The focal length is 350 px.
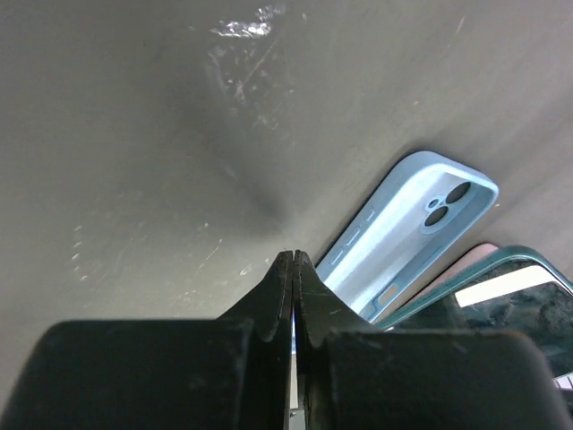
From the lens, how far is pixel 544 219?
0.27 m

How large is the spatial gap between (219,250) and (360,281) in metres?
0.10

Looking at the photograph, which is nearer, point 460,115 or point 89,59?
point 89,59

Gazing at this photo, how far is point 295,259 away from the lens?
0.443 feet

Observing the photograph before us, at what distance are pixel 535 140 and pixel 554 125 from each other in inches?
0.43

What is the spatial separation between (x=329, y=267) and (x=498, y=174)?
109mm

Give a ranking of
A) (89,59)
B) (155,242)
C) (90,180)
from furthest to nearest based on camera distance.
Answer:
(155,242)
(90,180)
(89,59)

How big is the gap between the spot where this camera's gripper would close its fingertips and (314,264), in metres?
0.04

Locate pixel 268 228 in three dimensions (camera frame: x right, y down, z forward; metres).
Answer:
(-0.010, 0.006, 0.149)

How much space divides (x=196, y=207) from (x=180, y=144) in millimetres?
27

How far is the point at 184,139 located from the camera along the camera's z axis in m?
0.10

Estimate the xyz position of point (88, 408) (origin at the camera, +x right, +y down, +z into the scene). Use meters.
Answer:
(-0.017, 0.017, 0.030)

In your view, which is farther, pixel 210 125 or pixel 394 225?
pixel 394 225

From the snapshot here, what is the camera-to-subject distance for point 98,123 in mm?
92

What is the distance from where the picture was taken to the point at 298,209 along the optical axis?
0.15m

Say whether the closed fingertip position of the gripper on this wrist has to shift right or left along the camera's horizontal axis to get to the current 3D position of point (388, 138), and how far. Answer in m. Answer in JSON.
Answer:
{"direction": "right", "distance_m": 0.038}

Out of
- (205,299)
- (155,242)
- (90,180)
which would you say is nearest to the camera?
(90,180)

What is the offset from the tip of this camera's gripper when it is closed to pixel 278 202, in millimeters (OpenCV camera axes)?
(-6, -24, -9)

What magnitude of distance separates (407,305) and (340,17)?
13.2cm

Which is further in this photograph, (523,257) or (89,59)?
(523,257)

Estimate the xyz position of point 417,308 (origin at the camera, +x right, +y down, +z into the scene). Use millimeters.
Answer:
(61, 45, 167)

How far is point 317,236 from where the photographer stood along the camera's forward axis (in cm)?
16.7

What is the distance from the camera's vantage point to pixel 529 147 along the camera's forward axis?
187 millimetres

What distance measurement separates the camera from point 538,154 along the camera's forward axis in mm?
197

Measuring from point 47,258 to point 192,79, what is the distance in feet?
0.26

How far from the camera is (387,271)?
0.735 feet

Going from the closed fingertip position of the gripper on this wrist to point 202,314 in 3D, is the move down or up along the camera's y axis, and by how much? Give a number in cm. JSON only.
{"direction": "down", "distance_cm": 3.1}
